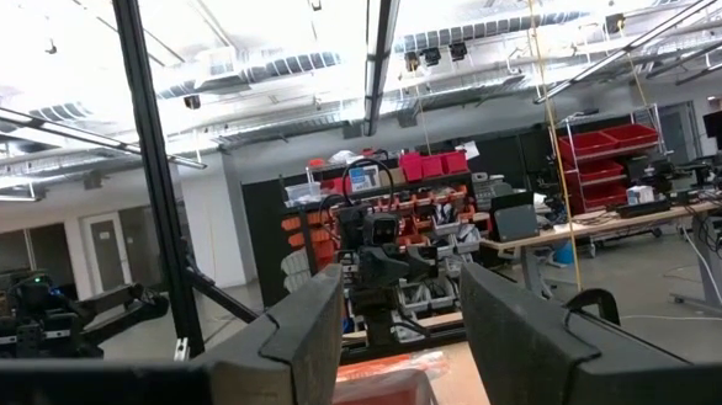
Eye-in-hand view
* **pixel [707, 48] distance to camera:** 4.68m
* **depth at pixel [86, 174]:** 4.74m
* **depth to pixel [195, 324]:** 0.75m
